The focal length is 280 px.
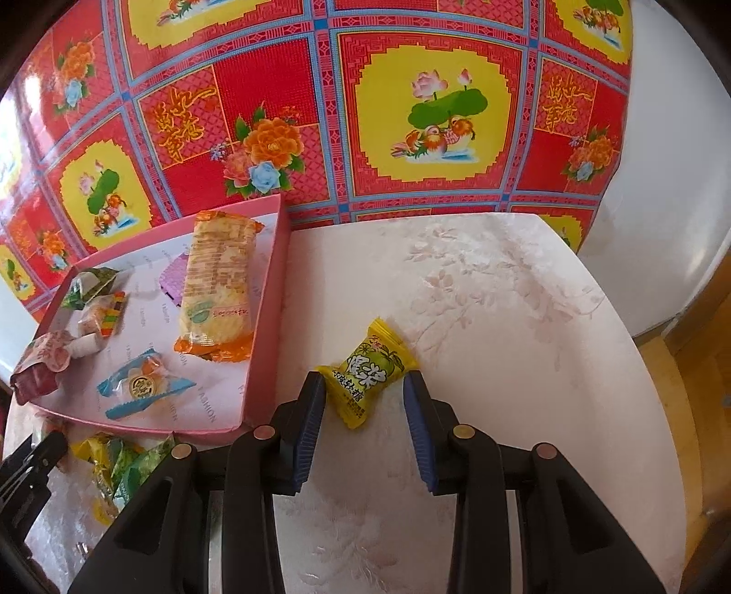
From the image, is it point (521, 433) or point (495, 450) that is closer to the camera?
point (495, 450)

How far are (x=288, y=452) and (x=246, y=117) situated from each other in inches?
7.71

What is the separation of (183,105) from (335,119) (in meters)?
0.111

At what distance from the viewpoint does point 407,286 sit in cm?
16.6

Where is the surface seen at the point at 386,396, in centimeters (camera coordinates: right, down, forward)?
(0.9, 4.2, 12.5)

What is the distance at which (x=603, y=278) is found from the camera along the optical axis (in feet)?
1.031

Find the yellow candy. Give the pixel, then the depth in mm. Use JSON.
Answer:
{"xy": [368, 375], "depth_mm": 121}

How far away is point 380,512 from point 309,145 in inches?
8.57

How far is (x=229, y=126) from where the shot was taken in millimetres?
148

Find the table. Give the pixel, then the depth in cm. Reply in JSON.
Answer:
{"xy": [503, 320], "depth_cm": 14.2}

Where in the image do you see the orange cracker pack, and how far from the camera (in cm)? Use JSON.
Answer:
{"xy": [219, 293], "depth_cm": 13.5}

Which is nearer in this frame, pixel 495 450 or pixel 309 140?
pixel 495 450

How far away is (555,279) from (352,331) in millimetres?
145

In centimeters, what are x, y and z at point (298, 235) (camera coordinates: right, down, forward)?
(-5.4, -5.6, 21.4)

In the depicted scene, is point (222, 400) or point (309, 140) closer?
point (222, 400)

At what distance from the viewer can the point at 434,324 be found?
147 mm

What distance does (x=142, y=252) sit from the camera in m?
0.204

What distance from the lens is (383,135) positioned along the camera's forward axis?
17.1cm

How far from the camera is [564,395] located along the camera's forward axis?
109mm

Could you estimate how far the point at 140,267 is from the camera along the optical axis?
20.6 cm

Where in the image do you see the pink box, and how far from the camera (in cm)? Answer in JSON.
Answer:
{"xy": [267, 320], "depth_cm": 13.2}
